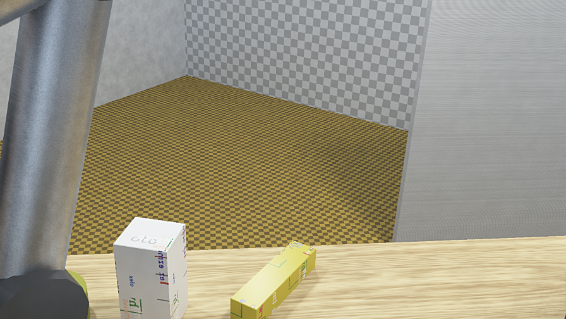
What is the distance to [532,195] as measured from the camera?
7.518 feet

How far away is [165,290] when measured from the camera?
732 mm

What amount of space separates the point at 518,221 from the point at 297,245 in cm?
172.7

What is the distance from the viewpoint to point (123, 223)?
97.22 inches

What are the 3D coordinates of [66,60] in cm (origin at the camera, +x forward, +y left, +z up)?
(45.4, 17.5, 8.0)

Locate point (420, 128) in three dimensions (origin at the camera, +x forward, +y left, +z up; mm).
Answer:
(2092, -510, 116)

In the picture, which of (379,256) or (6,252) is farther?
(379,256)

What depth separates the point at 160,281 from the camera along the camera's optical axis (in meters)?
0.727

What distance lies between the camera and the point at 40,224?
488 millimetres

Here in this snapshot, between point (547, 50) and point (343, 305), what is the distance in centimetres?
158.0

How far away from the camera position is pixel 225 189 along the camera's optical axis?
2.778 m

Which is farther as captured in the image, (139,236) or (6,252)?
(139,236)

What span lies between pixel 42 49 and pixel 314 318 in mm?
537

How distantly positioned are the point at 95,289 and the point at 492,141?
172.0 centimetres

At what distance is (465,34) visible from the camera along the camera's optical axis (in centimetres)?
195.5

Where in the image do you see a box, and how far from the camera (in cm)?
(273,283), 82.2 cm

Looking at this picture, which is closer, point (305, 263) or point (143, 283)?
point (143, 283)

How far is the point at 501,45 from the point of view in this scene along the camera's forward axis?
6.525 ft
